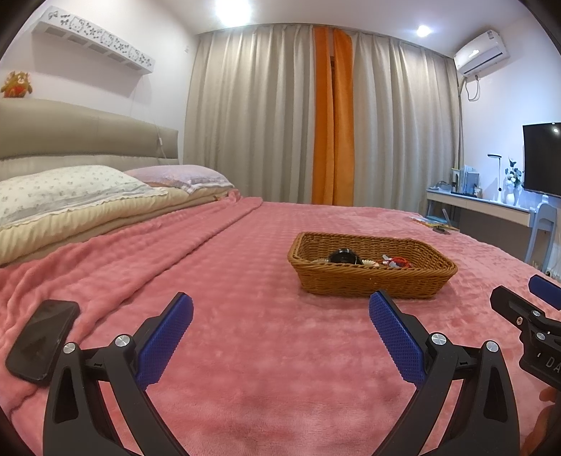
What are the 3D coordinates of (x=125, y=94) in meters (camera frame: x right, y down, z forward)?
(-1.149, -0.997, 1.108)

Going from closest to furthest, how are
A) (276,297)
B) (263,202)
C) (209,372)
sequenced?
(209,372) → (276,297) → (263,202)

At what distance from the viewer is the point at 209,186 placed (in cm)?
113.8

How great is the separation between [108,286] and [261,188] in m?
1.955

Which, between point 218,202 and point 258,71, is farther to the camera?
point 258,71

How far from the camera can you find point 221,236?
2.098 feet

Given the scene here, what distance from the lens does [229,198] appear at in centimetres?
136.5

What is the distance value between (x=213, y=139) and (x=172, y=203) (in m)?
1.605

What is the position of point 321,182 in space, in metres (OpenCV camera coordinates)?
(0.401, -0.441, 2.097)

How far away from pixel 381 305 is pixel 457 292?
0.367m

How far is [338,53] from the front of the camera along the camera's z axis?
1775 mm

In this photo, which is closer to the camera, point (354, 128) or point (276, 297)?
point (276, 297)

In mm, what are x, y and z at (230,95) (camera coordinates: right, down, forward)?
(-521, -1381, 1973)

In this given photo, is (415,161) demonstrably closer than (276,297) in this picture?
No

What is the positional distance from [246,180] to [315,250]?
1819mm

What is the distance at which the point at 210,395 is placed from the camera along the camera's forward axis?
142 mm

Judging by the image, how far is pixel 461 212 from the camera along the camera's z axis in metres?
1.838

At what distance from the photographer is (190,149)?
85.22 inches

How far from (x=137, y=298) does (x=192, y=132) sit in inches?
90.57

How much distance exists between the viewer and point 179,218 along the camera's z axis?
2.449ft

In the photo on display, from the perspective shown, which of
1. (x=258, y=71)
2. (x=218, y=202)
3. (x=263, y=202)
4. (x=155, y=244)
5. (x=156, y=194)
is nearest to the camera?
(x=155, y=244)

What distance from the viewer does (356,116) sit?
197.2cm

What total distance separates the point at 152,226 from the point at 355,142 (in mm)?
2029
